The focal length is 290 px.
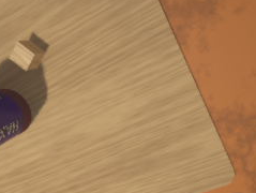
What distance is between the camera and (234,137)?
27.4cm

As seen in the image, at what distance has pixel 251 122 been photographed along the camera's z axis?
0.266 meters

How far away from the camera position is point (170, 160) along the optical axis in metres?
0.296

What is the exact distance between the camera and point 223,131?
0.275 metres

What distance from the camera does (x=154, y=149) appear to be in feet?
0.979

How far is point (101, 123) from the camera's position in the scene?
30.8 cm

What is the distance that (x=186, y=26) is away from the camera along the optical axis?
0.263 m
